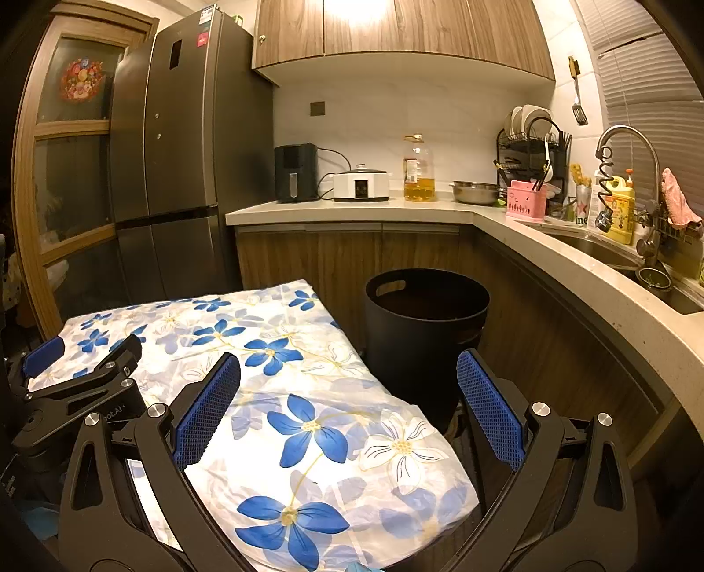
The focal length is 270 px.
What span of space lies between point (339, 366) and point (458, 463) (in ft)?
0.75

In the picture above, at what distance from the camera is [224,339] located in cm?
42.8

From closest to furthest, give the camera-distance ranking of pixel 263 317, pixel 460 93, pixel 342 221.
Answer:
pixel 263 317
pixel 342 221
pixel 460 93

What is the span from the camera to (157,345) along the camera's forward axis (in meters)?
0.40

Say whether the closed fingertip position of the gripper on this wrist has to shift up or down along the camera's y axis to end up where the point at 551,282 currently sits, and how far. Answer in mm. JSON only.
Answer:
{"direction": "up", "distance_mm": 33}

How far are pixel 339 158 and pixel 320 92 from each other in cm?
43.9

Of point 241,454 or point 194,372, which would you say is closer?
point 241,454

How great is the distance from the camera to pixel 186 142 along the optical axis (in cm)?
80.0

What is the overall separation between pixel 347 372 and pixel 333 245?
27.52 inches

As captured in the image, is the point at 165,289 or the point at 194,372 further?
the point at 165,289

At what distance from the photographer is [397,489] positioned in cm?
20.1

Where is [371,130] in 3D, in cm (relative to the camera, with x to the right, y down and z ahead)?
(12.5, -83.4, 133.1)

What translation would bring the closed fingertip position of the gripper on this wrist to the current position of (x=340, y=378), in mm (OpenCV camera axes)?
(-13, 103, 234)

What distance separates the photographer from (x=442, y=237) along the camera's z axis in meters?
0.96

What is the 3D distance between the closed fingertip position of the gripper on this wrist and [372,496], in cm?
18.6

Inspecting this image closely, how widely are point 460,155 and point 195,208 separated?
4.473ft

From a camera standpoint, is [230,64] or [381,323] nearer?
[381,323]

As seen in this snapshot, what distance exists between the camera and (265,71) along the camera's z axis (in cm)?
101.7

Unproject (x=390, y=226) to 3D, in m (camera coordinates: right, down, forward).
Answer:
(0.154, -0.199, 0.970)

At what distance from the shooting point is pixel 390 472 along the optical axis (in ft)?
0.72

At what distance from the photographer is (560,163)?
86.6cm

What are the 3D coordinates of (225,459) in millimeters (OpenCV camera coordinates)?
(-135, 197, 223)

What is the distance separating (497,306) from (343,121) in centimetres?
125.0

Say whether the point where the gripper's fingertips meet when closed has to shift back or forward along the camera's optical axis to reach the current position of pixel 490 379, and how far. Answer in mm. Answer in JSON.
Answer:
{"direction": "back", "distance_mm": 43}

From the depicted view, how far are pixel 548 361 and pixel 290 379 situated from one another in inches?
18.82

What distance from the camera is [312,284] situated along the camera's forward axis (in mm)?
1094

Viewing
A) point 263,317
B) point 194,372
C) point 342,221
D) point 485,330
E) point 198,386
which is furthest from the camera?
point 342,221
